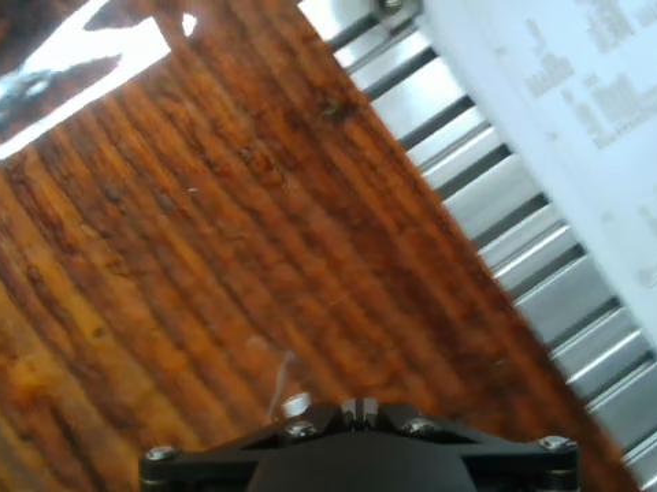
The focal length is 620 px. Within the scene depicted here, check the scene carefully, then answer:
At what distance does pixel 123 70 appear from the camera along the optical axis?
1.236 ft

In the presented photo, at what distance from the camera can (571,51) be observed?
1.222 ft

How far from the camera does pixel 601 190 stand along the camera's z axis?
14.80 inches

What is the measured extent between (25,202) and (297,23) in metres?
0.193

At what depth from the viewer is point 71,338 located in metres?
0.381

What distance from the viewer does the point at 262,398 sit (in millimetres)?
382

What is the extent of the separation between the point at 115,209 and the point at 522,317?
0.256m

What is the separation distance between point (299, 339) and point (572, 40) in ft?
0.820

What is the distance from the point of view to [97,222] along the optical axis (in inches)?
14.92

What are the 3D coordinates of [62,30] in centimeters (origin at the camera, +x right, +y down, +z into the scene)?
(-15.6, -12.7, 37.6)

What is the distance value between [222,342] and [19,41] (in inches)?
8.37

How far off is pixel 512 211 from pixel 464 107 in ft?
0.233

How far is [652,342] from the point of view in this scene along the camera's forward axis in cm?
38.2

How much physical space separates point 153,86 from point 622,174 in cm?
29.1

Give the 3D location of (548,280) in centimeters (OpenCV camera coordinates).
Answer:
(13.8, 2.2, 38.0)

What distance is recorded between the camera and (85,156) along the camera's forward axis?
1.240 ft

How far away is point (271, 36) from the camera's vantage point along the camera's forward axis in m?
0.376

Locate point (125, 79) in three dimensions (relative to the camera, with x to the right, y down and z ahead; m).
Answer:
(-0.120, -0.099, 0.377)
